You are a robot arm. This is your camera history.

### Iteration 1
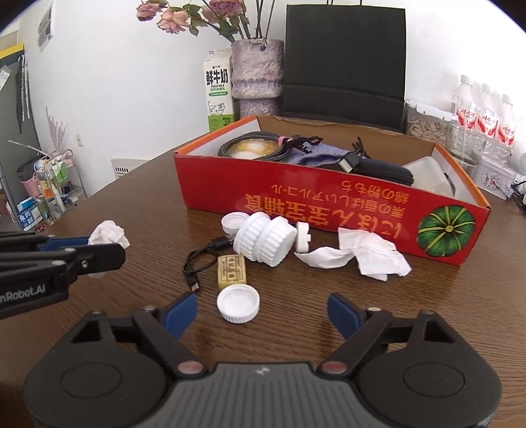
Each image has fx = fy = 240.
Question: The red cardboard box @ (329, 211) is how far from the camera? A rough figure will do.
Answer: The camera is 217 mm from the red cardboard box @ (329, 211).


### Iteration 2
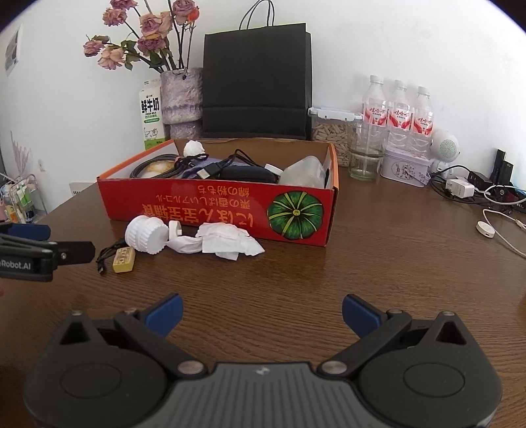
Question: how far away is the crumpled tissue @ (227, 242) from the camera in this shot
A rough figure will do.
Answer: 243 mm from the camera.

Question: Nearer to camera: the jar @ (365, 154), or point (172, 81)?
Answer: the jar @ (365, 154)

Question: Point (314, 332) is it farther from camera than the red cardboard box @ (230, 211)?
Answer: no

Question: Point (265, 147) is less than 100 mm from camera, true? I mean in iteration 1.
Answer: no

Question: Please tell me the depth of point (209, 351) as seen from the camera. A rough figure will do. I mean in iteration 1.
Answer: Approximately 147 mm.

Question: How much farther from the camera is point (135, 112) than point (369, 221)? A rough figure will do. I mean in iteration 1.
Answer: Point (135, 112) sits 604 mm further back.

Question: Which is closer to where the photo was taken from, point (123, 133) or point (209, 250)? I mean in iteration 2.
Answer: Point (209, 250) is closer.

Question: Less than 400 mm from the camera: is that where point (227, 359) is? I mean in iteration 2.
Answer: yes

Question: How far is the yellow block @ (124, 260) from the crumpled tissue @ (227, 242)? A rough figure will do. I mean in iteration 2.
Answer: 117 mm

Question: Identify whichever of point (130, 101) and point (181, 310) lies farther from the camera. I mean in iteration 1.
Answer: It's point (130, 101).

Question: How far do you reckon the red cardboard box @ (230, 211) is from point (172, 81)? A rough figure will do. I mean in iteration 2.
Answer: Best guess: 464 mm.

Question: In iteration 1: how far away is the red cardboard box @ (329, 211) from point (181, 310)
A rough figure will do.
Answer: I'd say 157 mm.

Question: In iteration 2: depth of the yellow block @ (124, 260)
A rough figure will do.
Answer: That's 234 mm.

